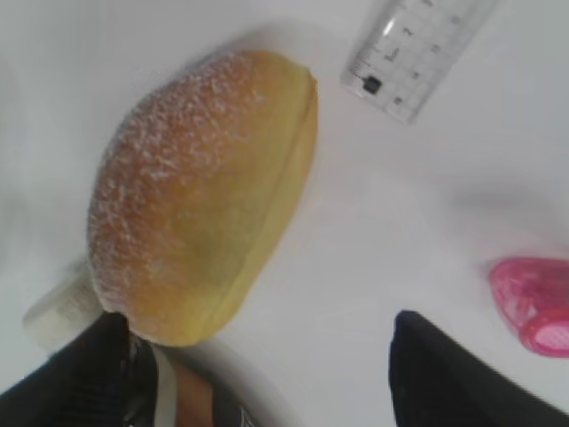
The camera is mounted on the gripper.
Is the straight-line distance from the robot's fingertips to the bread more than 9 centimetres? no
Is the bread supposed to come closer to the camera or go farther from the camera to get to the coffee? farther
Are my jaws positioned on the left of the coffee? no
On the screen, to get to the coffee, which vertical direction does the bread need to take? down
